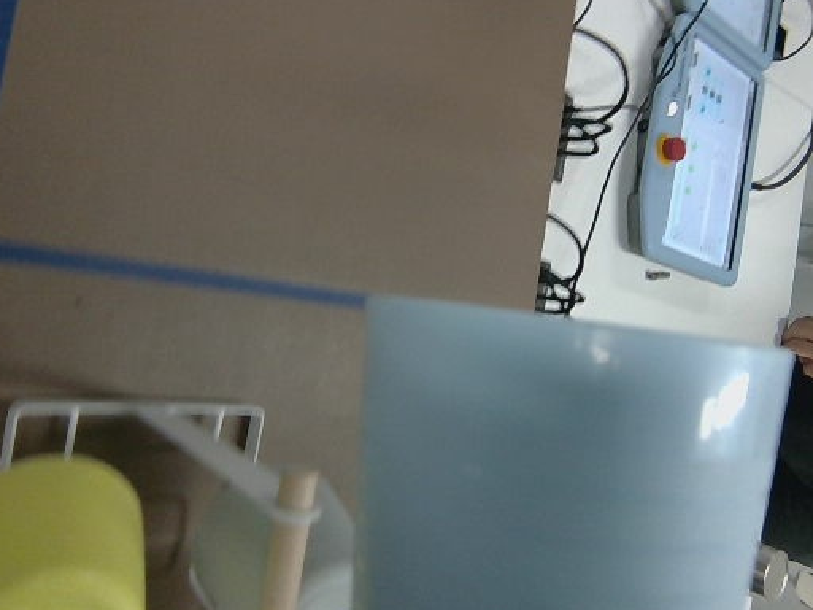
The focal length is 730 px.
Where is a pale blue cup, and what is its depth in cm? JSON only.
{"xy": [569, 472], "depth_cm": 10.8}
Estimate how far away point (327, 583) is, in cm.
29.6
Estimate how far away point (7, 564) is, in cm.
22.9
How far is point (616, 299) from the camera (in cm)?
84.5
